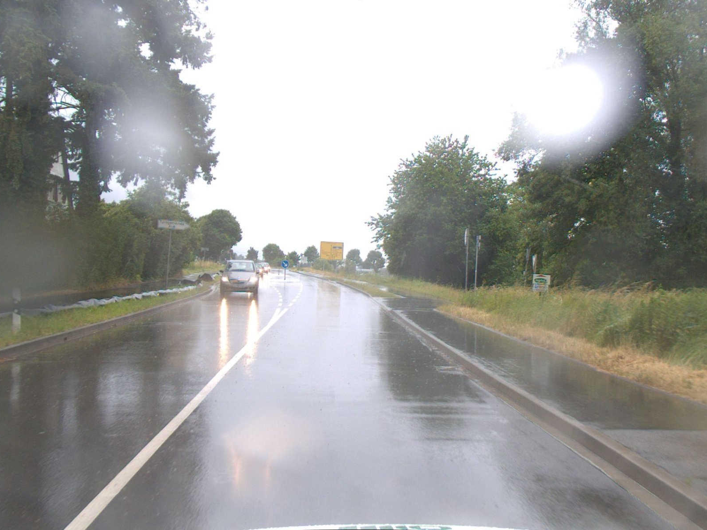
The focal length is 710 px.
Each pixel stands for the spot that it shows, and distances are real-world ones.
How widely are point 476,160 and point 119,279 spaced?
146ft

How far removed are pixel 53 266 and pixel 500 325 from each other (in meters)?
18.5

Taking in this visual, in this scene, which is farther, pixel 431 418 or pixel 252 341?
pixel 252 341

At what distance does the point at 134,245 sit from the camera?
32779mm

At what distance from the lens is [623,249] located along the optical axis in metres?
41.5

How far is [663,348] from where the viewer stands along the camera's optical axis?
11.3 metres

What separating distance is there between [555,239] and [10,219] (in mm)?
25969

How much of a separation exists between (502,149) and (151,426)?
124 feet

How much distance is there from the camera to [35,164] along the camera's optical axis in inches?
1021

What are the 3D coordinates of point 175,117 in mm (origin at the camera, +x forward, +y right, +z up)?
(23626, -5906, 4642)

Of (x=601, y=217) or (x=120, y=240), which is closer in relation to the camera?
(x=120, y=240)

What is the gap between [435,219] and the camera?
64179mm

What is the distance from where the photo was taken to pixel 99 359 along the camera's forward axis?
88.8ft

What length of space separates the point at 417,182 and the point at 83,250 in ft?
150

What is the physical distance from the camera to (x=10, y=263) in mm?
26027

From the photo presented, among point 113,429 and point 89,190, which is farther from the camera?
point 89,190

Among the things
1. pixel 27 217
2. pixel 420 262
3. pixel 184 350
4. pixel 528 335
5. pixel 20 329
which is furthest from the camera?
pixel 420 262

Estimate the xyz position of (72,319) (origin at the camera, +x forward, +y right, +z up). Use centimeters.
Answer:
(1602, -629, -116)

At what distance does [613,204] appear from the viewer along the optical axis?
33956mm

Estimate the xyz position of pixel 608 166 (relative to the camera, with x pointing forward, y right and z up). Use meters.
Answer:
(41.52, 14.86, 5.47)

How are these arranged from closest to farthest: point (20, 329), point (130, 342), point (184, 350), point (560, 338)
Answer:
point (20, 329) < point (560, 338) < point (184, 350) < point (130, 342)

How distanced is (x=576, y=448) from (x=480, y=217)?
63066 mm

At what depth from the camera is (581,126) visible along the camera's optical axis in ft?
117
